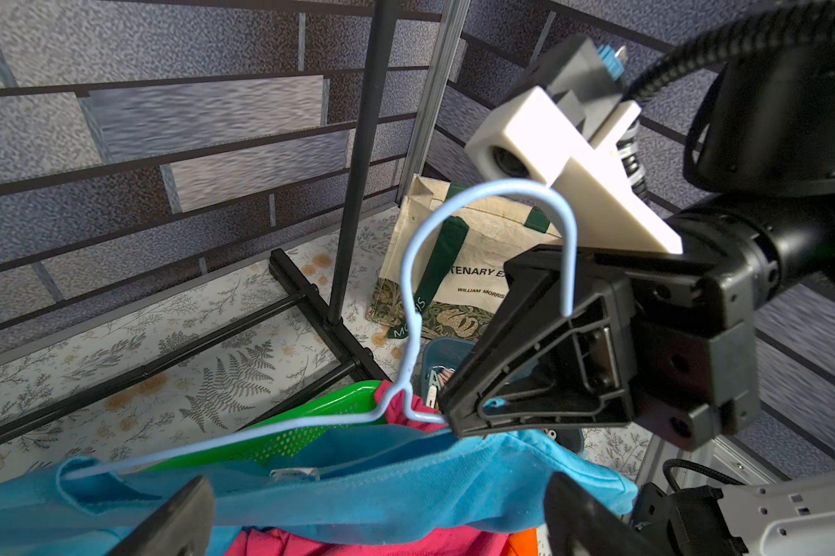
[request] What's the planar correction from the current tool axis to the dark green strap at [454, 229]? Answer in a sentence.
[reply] In gripper coordinates, pointing the fingers straight at the dark green strap at [454, 229] calls for a shift of 11 cm right and 5 cm down.
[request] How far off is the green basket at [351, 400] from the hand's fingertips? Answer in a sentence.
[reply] The gap from the gripper tips to the green basket at [351, 400] is around 34 cm.
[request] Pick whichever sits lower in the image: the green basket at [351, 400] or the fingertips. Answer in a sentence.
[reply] The fingertips are lower in the image.
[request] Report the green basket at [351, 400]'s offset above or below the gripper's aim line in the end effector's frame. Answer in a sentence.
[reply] The up/down move of the end effector in its own frame that lines it up with the green basket at [351, 400] is 21 cm down.
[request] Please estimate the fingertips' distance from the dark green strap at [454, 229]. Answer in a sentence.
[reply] Measured from the fingertips, the dark green strap at [454, 229] is 43 cm away.
